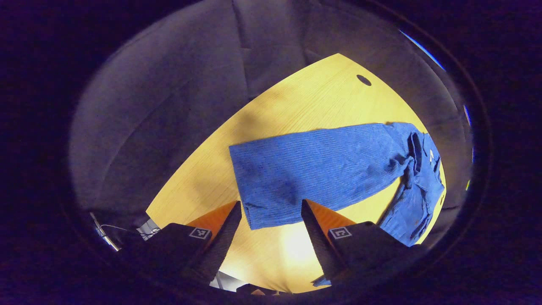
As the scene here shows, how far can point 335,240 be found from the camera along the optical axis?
0.059m

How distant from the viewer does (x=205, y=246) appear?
0.052 metres

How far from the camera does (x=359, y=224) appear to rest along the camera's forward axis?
0.065 metres

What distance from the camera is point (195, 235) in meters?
0.061

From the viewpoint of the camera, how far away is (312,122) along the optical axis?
0.784 ft

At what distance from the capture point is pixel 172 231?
59mm

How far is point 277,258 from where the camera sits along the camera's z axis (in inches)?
6.16
